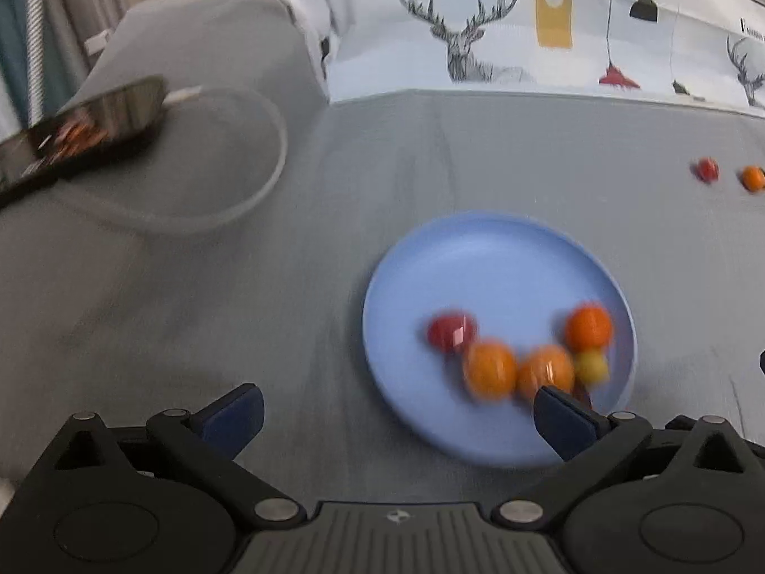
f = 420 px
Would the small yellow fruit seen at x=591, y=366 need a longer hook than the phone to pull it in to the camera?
yes
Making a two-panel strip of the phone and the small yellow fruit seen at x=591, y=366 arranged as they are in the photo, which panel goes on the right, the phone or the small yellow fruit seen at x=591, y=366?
the small yellow fruit
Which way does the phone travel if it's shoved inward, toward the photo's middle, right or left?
right
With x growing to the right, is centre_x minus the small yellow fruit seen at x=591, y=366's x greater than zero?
no
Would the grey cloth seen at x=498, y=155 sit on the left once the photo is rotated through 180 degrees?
yes
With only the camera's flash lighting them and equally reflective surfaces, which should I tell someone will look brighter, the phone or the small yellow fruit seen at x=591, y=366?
the phone
